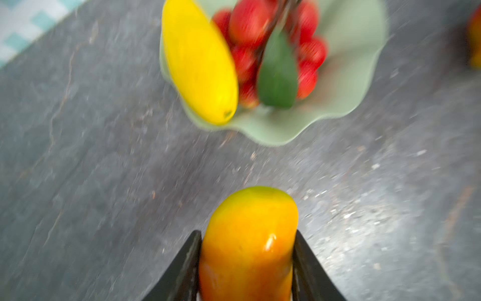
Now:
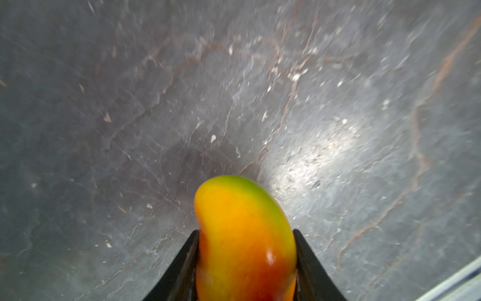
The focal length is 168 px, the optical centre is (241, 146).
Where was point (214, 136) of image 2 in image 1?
hidden
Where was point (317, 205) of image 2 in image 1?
out of view
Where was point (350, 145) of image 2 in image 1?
[392, 266]
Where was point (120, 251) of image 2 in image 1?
out of view
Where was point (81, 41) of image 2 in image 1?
[226, 187]
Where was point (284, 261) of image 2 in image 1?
moved
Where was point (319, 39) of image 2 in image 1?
[360, 194]
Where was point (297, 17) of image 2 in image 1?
[345, 182]
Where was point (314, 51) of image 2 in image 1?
[358, 201]
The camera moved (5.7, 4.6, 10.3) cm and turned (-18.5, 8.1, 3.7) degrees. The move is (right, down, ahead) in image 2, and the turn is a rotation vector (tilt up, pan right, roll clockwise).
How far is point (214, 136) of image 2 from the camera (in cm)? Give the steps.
In image 1: hidden, so can't triangulate
Estimated depth ≈ 12.4 cm
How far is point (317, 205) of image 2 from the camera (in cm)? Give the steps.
In image 1: out of view, so can't triangulate
Estimated depth ≈ 13.5 cm
